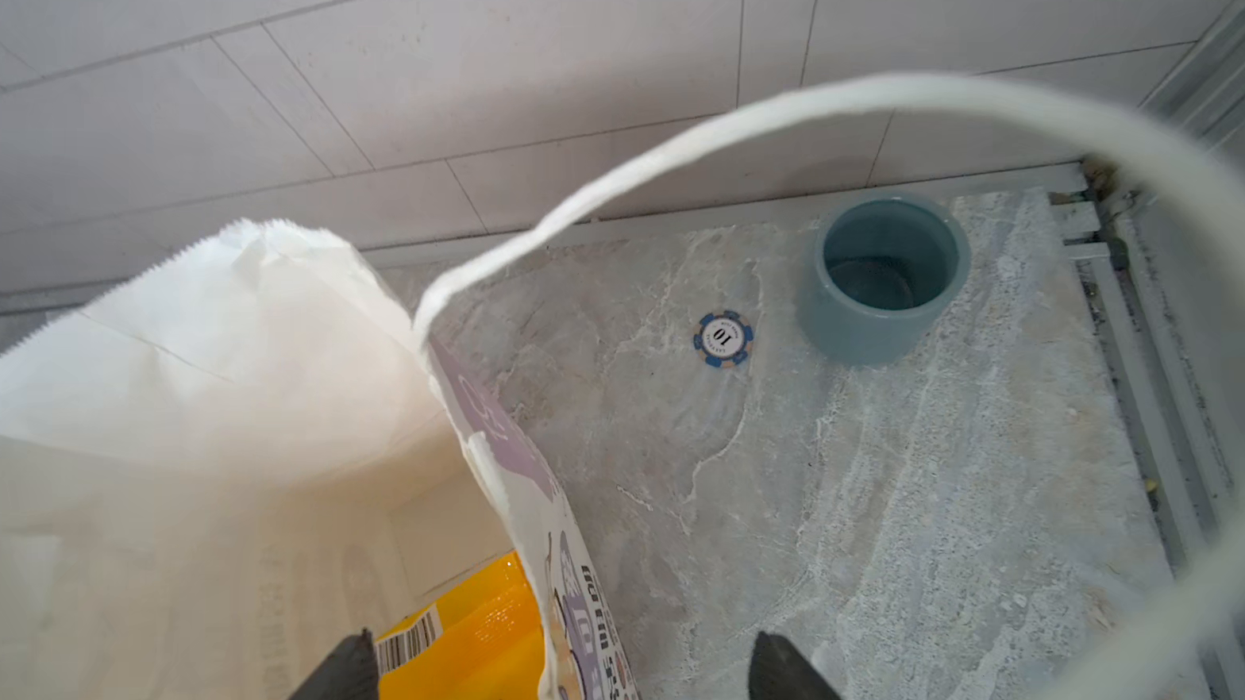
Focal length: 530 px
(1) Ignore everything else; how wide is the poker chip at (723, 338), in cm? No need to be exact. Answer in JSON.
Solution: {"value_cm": 4}
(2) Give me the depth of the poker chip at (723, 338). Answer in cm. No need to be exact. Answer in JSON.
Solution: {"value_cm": 37}
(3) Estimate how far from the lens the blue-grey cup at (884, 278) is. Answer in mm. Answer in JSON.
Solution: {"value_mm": 350}
